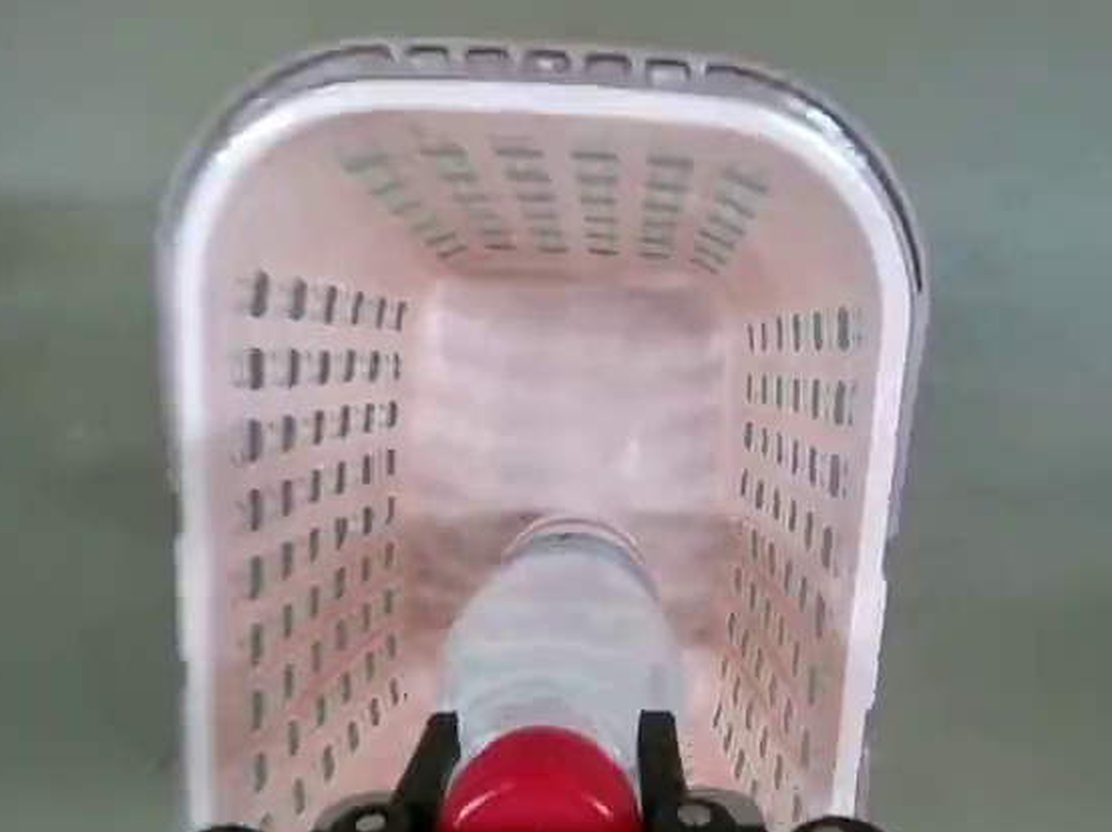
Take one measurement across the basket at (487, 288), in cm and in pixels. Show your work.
True size ≈ 17.9 cm
Edge pixels: (173, 447), (905, 432)
Size in the image = √((905 − 173)² + (447 − 432)²) = 732 px
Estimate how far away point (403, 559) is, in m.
0.328
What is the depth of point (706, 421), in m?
0.326
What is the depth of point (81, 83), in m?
0.350
